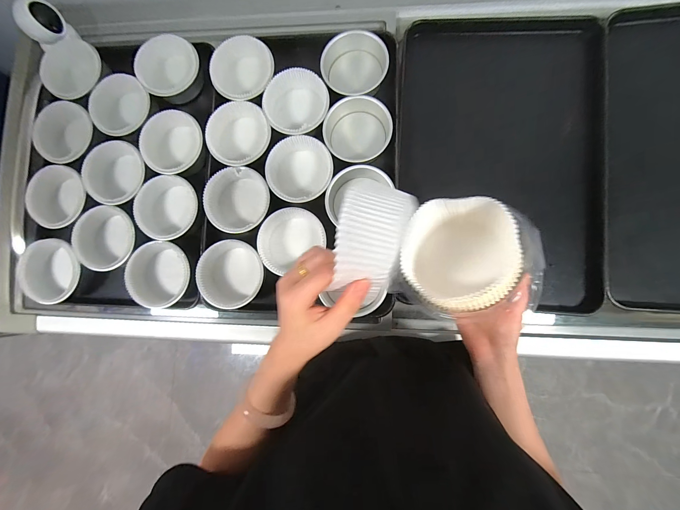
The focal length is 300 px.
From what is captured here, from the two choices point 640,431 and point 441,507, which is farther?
point 640,431

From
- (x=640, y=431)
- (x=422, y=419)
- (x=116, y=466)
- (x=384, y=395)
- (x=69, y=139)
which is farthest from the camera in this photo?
(x=116, y=466)

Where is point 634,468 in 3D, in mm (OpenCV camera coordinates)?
(1174, 851, 1185)

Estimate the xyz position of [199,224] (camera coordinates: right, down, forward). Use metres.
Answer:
(-0.296, -0.063, 0.627)

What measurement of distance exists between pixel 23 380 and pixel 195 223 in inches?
62.10

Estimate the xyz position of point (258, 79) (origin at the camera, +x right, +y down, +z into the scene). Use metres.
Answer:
(-0.181, -0.393, 0.665)

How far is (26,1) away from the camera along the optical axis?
642mm

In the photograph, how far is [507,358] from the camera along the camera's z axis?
0.375 metres

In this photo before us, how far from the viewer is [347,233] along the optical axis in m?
0.243

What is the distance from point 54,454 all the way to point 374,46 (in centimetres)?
208.3

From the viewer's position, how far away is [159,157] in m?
0.670

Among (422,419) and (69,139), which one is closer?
(422,419)

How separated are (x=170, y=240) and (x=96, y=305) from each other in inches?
10.30

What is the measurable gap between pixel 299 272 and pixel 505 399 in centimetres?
31.0

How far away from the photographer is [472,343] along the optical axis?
0.398 metres

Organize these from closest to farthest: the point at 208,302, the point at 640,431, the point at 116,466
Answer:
the point at 208,302 → the point at 640,431 → the point at 116,466

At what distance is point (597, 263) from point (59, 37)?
1.266 metres

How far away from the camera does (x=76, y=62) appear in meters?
0.724

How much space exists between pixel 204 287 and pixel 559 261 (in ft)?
2.336

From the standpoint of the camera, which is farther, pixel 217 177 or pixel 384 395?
pixel 217 177

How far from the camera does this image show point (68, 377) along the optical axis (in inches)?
55.79

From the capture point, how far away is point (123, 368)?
1444mm

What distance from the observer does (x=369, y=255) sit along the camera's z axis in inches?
9.53
